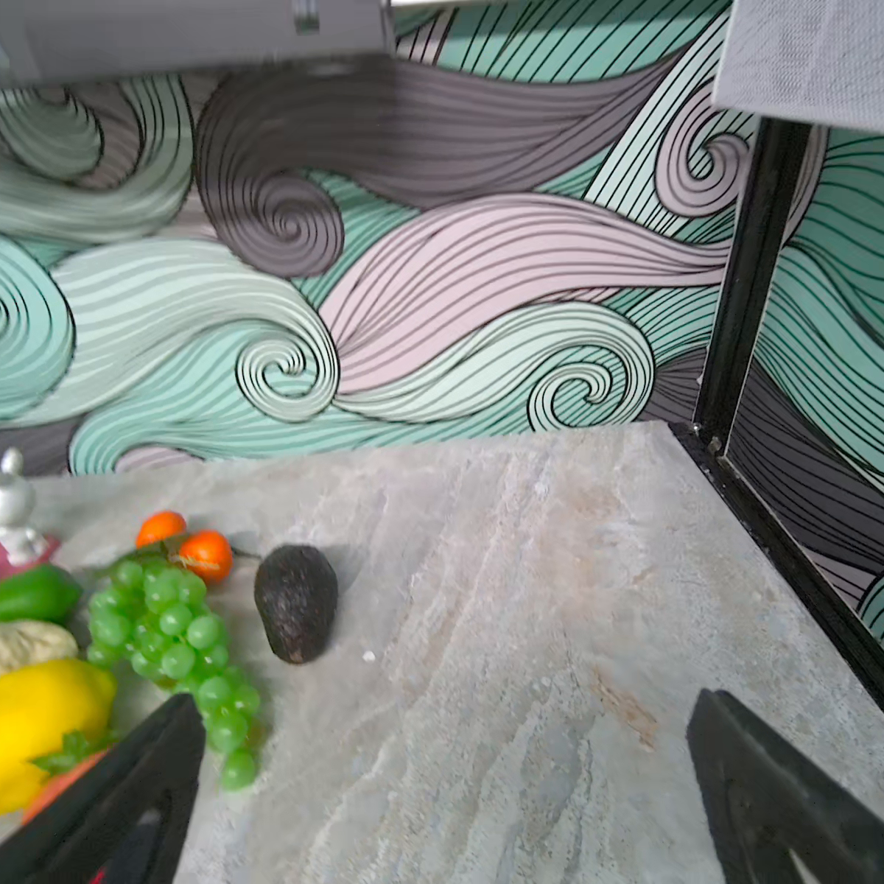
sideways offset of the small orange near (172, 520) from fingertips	left 232 mm
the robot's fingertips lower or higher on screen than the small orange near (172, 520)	lower
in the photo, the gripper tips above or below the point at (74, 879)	above
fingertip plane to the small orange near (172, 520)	293 mm
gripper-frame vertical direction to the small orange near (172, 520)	down
